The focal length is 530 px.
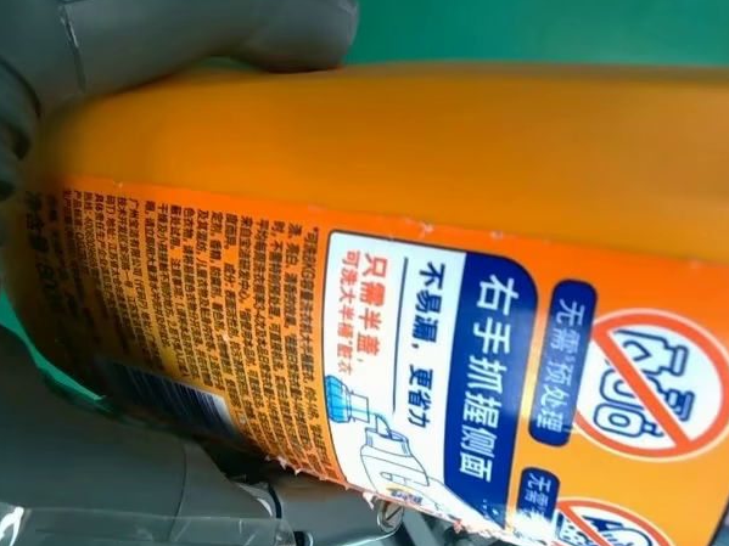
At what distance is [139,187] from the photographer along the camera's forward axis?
0.087 metres

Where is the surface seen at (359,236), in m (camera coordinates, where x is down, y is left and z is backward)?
(-0.005, 0.001, -0.075)

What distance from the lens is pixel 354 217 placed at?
2.97 inches

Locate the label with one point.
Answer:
[474,377]

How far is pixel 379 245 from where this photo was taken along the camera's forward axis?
0.075 metres

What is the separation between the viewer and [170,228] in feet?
0.287

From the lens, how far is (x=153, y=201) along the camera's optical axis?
0.087 m

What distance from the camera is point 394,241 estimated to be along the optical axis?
0.074 meters

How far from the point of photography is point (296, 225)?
0.079 m

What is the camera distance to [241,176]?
82 mm
